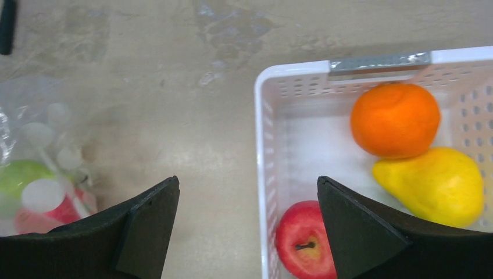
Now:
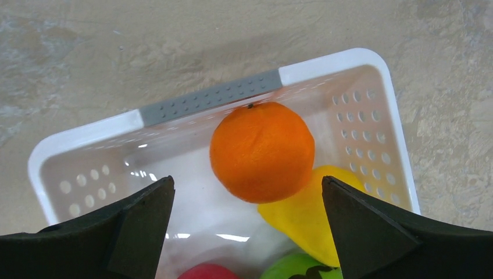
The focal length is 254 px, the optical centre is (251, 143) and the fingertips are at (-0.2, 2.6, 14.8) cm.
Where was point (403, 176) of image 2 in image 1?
out of view
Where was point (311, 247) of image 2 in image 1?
[418, 201]
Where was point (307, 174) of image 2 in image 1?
[427, 144]
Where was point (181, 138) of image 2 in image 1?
[322, 104]
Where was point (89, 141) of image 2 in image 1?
[297, 72]
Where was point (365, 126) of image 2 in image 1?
[491, 115]
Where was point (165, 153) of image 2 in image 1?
[309, 113]
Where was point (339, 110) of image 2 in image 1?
[463, 107]
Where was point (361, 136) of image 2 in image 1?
[485, 126]
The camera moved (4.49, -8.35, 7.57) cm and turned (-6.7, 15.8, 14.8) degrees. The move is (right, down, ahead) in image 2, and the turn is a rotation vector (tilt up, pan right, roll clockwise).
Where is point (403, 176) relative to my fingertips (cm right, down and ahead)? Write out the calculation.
Same point in image 1: out of view, so can't triangulate
Estimated depth ~ 15.9 cm
Right of the camera ~ 9.6 cm
Down from the camera ~ 2.2 cm
From the fingertips = (right, down, depth) - fingertips = (9.6, 2.2, 15.9) - (-0.2, 2.6, 14.8) = (9.8, -0.4, 1.1) cm
Between the fingers? no
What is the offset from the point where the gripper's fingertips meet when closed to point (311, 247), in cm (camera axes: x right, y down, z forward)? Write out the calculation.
Same point in image 1: (418, 201)
Lens distortion: small
Without the rotation = (418, 201) rotated by (6.7, -15.8, -14.8) degrees = (335, 135)
Parallax in y = 135 - 247 = -112 px
Pixels from centre = 135 - 143 = -8 px
Depth = (focal length * move down - pixels from centre * move ahead) / parallax = (254 * (-8.35) - (-8) * 7.57) / (-112) = (-2120.9 - (-60.56)) / (-112) = -2060.34 / (-112) = 18.4 cm
Right of the camera ~ 4.4 cm
Down from the camera ~ 7.7 cm
From the fingertips = (right, down, depth) - fingertips = (4.4, 7.7, 18.4) - (-0.2, 2.6, 14.8) = (4.6, 5.1, 3.6) cm
Between the fingers? no
